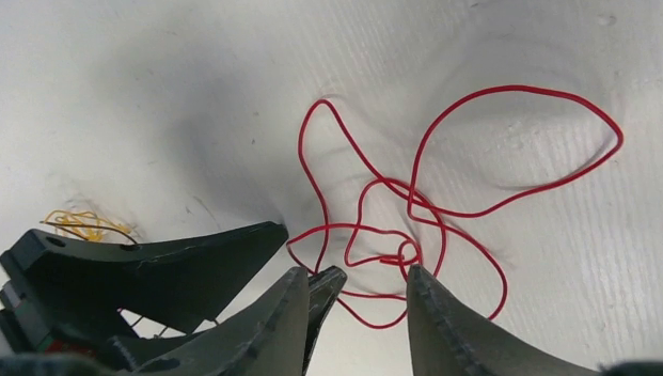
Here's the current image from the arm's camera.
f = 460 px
The camera is separated from the point at (245, 250) by 26cm.
Between the point at (568, 25) and the point at (330, 102), the object deeper in the scene is the point at (330, 102).
For the point at (566, 343) versus the point at (38, 32), the deeper object is the point at (38, 32).
The point at (206, 138) sits 26cm from the camera.
